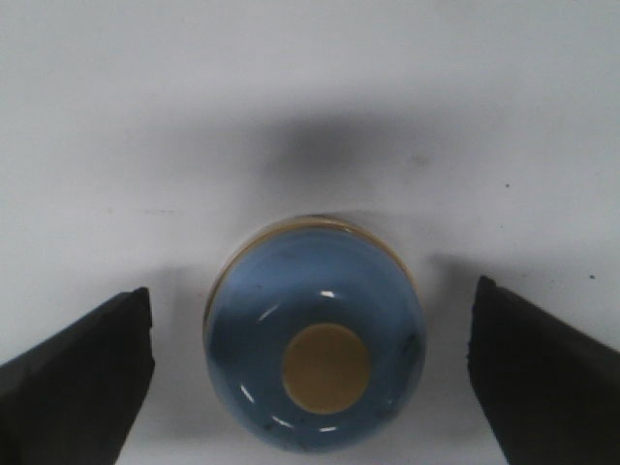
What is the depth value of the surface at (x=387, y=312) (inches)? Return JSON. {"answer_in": 4.6}
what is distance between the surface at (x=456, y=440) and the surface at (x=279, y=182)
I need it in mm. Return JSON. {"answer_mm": 100}
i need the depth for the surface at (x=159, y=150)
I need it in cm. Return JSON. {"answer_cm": 14.8}
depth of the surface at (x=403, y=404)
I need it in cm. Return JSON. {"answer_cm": 12.1}
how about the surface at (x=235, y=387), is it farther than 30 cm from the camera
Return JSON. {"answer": false}
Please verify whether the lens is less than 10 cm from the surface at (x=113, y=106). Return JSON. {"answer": false}
